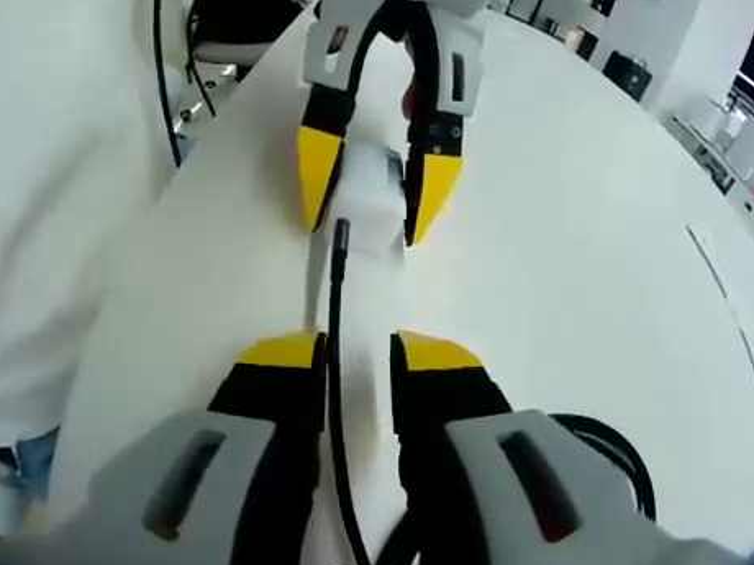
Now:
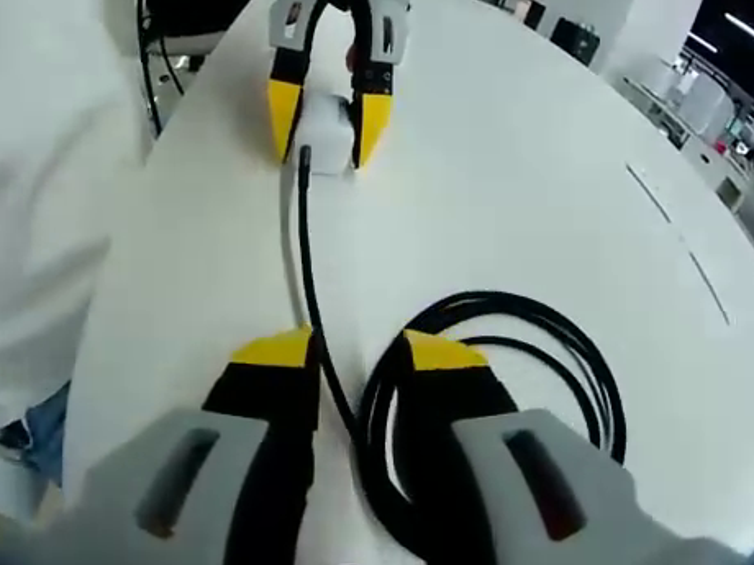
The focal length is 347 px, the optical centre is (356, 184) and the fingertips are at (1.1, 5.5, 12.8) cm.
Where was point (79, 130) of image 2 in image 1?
[83, 155]
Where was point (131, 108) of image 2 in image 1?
[143, 139]
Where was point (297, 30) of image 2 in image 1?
[340, 62]
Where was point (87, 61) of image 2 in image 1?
[97, 76]
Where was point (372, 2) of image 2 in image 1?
[439, 33]
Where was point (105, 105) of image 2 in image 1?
[114, 129]
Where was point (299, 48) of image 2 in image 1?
[341, 86]
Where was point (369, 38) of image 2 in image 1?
[435, 81]
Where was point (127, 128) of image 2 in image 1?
[137, 161]
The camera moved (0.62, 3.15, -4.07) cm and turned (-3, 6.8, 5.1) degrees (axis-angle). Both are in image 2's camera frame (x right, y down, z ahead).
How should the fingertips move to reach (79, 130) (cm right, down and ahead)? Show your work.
In image 1: (83, 155)
Lens distortion: noticeable, but triangulation still works here
With the camera's turn undone = (83, 155) rotated by (3, -6.8, -5.1) degrees = (5, 162)
Shift in x = 5 - 79 = -74 px
Pixels from centre = 5 - 356 = -351 px
Depth = (focal length * move right - pixels from centre * move ahead) / shift = (347 * 0.62 - (-351) * (-4.07)) / (-74) = (215.14 - 1428.57) / (-74) = -1213.43 / (-74) = 16.4 cm
Right of the camera: about -17.4 cm
Down from the camera: about -3.4 cm
Offset = (right, down, depth) - fingertips = (-17.4, -3.4, 16.4) - (1.1, 5.5, 12.8) = (-18.5, -8.9, 3.6) cm
Between the fingers? no
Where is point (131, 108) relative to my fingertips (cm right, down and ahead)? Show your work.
In image 1: (143, 139)
Lens distortion: too large to triangulate
Depth by eye: about 20.5 cm
Right of the camera: about -16.0 cm
Down from the camera: about -5.4 cm
Offset = (right, down, depth) - fingertips = (-16.0, -5.4, 20.5) - (1.1, 5.5, 12.8) = (-17.1, -10.9, 7.7) cm
Between the fingers? no
